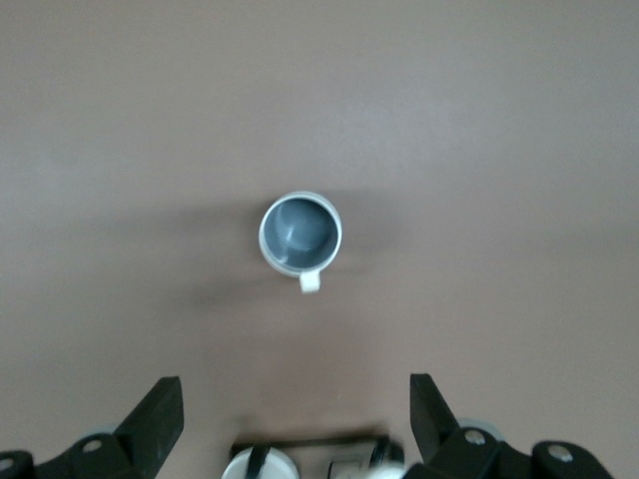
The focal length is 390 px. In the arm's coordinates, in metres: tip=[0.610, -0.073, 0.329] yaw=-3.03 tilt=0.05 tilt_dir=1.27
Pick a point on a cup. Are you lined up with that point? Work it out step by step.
Cup: at (301, 229)
Spot straight below the gripper: (316, 247)
Error right in the image: about -0.019 m
Error up in the image: about 0.022 m
Image right, in the arm's axes = (cos(yaw), sin(yaw)) = (cos(-3.03), sin(-3.03)) = (-0.994, -0.111)
Image up, in the arm's axes = (-sin(yaw), cos(yaw)) = (0.111, -0.994)
Move = error right * image right + error up * image up = -0.019 * (-0.994, -0.111) + 0.022 * (0.111, -0.994) = (0.021, -0.020) m
Target = tip + move = (0.610, -0.073) + (0.021, -0.020) = (0.631, -0.093) m
Distance to move = sqrt(0.021^2 + (-0.020)^2) = 0.029 m
Lined up (within 0.02 m)? 0.029 >= 0.02, so no
